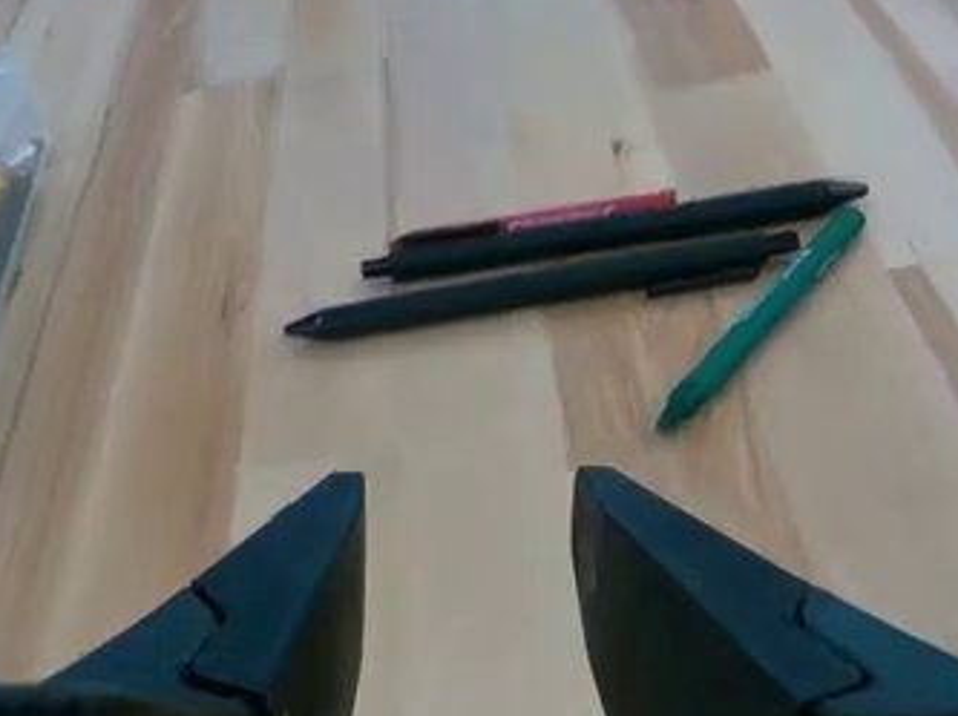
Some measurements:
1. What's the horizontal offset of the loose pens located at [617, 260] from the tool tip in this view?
5.3 centimeters to the right
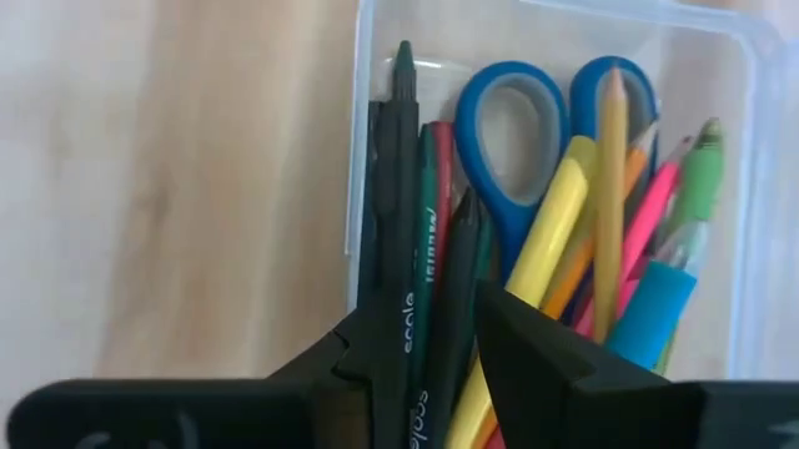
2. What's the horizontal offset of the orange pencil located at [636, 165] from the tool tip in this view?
6.7 centimeters to the right
